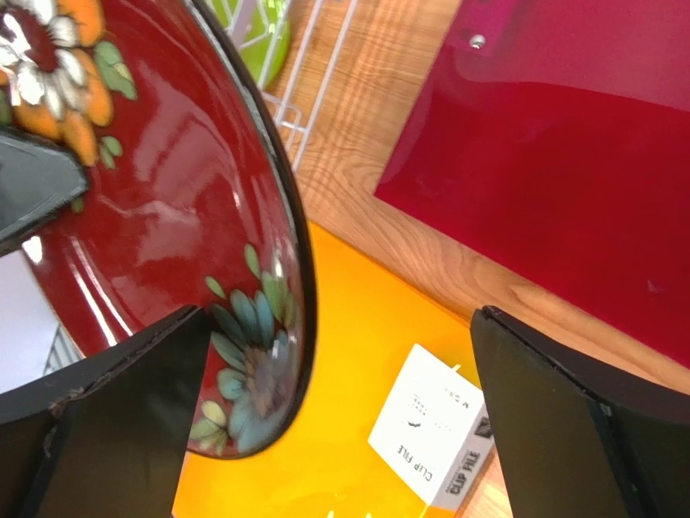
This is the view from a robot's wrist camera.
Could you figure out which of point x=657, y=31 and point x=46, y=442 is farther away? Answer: point x=657, y=31
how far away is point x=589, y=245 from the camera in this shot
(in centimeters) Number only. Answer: 25.0
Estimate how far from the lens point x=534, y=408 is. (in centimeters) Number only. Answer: 10.2
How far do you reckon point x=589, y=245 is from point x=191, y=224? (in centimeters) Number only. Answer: 19.9
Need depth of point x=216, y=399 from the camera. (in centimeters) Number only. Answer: 15.4
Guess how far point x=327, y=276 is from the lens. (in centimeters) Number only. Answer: 37.3
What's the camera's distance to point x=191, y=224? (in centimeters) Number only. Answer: 14.2
